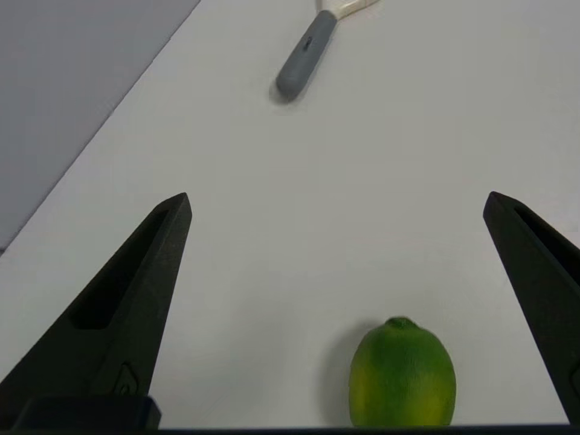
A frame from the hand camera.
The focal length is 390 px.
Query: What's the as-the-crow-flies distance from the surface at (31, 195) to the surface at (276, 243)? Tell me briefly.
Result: They're about 20.8 cm apart.
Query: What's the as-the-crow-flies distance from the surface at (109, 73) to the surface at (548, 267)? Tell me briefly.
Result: They're about 35.3 cm apart.
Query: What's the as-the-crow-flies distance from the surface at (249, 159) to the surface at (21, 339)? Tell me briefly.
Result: They're about 23.5 cm apart.
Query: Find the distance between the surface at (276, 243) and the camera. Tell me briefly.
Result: It's 31.5 cm away.
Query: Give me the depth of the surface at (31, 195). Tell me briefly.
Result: Roughly 33.5 cm.
